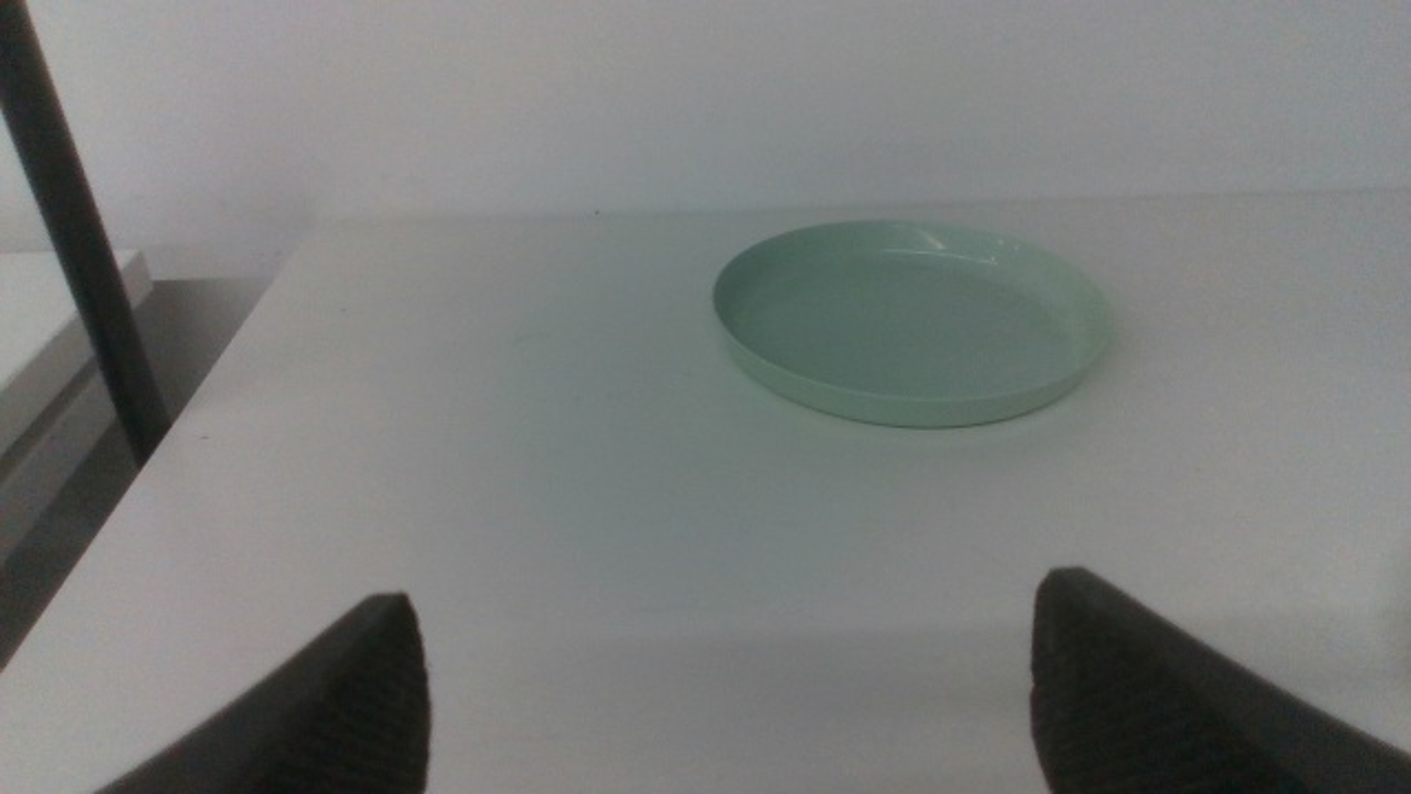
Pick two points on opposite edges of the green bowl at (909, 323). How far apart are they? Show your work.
Physical span ≈ 18.5 cm
Edges: (722, 324), (1110, 324)
Span in the image = 1110 − 722 = 388 px
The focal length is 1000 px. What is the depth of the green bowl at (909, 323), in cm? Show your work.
Depth = focal length × physical span / span in the image = 1000 × 18.5 / 388 = 47.7 cm
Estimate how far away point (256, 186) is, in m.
0.612
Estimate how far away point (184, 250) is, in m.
0.631
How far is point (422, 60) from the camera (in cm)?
57.8
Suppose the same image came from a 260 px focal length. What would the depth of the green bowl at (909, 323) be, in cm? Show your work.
Depth = focal length × physical span / span in the image = 260 × 18.5 / 388 = 12.4 cm
